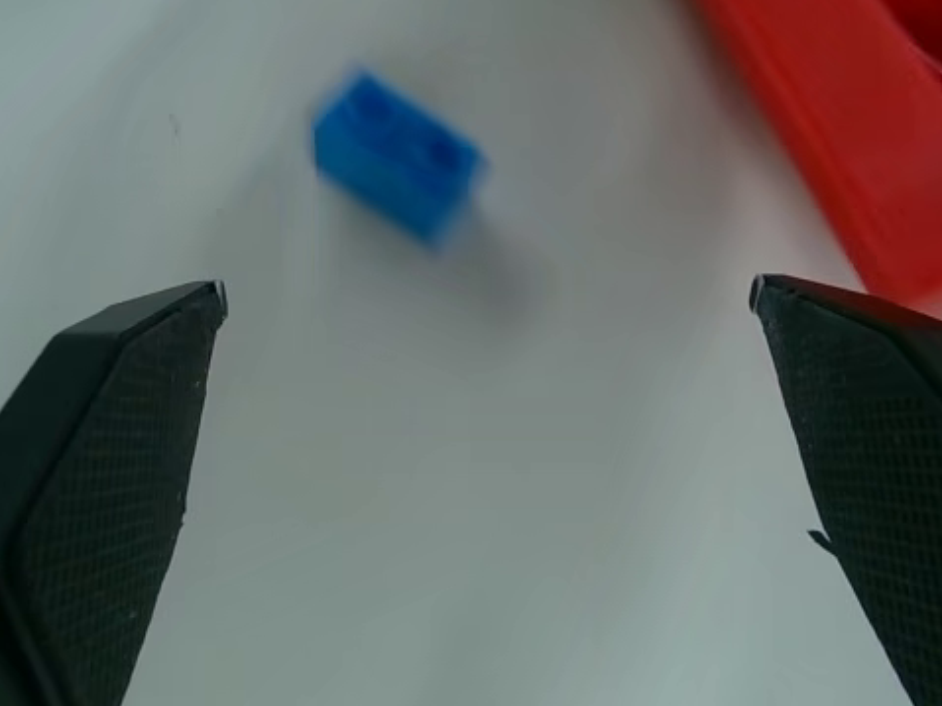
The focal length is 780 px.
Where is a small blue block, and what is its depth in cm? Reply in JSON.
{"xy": [382, 146], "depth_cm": 15.5}
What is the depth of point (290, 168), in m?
0.17
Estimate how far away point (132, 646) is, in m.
0.07
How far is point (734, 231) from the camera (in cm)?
17.4
